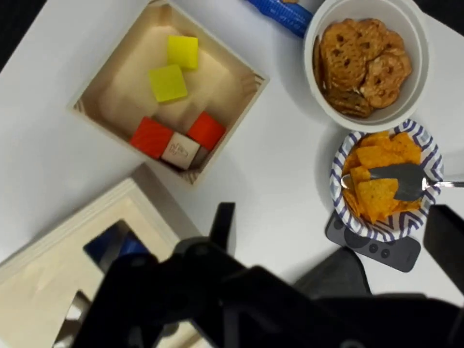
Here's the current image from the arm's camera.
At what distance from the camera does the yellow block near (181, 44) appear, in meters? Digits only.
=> 0.352
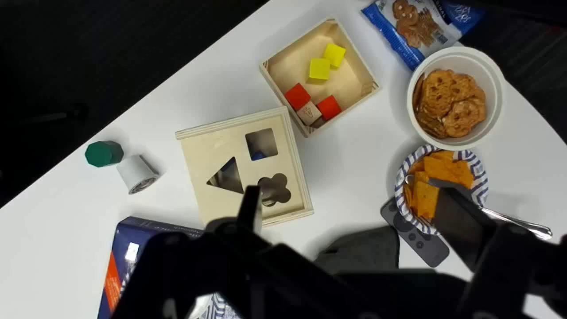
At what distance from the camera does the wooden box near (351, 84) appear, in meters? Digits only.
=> 0.533
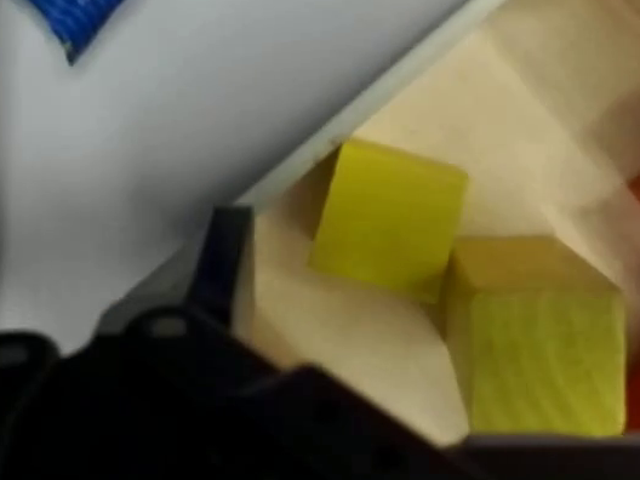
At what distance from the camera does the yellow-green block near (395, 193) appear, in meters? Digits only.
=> 0.196
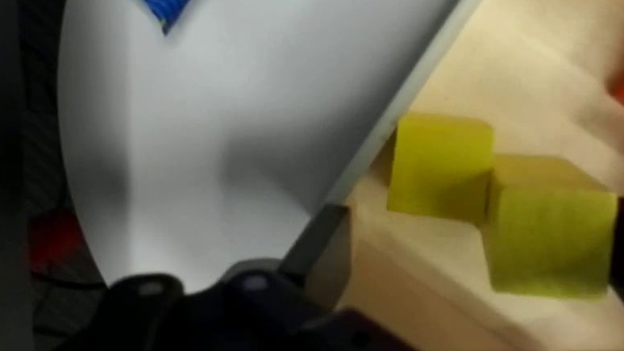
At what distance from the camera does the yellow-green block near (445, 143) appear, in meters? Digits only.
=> 0.170
